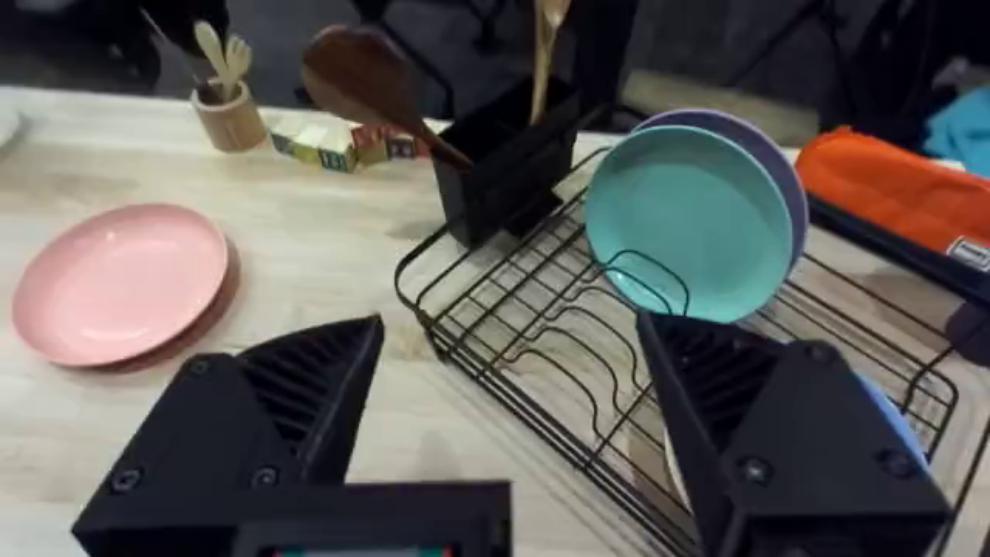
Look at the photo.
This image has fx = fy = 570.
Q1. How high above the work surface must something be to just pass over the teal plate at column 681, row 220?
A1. approx. 6.1 inches

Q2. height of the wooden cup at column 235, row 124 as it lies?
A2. approx. 2.2 inches

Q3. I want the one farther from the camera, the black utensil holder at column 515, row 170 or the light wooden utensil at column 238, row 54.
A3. the light wooden utensil

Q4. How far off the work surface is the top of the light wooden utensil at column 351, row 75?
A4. approx. 8.8 inches

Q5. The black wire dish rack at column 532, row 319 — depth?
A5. approx. 19.6 inches

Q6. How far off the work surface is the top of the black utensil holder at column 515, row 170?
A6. approx. 5.1 inches

